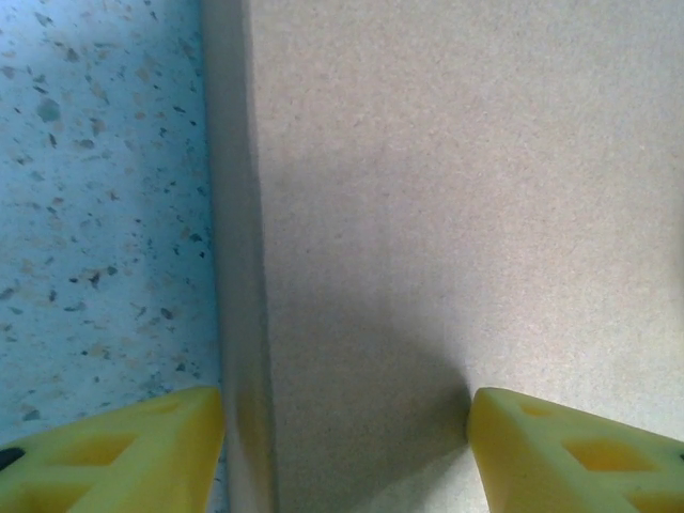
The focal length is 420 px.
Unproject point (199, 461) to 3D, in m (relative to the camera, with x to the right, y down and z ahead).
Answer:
(-0.028, 0.040, 0.081)

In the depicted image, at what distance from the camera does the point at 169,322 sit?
10.8 centimetres

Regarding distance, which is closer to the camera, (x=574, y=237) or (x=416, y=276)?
(x=416, y=276)

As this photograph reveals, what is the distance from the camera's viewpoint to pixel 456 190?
0.300 ft

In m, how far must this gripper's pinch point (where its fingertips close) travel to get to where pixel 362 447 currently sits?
0.013

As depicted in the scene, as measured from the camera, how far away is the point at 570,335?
0.352 feet

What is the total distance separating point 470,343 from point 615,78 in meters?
0.087

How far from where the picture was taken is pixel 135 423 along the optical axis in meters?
0.072

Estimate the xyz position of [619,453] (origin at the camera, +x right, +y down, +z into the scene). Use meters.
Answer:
(0.045, 0.032, 0.066)

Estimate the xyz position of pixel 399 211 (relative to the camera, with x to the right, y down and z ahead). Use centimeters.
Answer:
(1.2, -0.9, 8.5)

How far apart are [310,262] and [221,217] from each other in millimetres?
33

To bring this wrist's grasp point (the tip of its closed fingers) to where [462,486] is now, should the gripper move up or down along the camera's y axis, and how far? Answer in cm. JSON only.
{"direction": "down", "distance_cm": 1.7}

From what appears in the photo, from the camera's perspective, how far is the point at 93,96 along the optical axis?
0.321 feet

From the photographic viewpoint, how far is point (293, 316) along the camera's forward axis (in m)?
0.075

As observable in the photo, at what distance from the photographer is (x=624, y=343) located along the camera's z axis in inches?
4.63

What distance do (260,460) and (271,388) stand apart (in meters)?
0.016

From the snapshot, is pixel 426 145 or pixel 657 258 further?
pixel 657 258

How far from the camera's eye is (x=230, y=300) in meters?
0.094

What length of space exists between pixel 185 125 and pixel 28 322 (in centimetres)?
6.0

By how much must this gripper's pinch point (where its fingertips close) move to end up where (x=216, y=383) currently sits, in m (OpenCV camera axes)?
(-0.036, 0.001, 0.022)

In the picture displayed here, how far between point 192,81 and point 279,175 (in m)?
0.057

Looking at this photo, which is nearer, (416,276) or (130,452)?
(130,452)

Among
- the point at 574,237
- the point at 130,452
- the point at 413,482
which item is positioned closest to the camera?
the point at 130,452

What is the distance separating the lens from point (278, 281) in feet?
0.241

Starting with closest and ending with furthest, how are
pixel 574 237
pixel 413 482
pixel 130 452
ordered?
pixel 130 452 → pixel 413 482 → pixel 574 237

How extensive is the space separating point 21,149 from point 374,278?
8.2 centimetres

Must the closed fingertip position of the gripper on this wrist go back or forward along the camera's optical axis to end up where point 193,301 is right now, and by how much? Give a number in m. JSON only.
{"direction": "forward", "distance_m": 0.018}
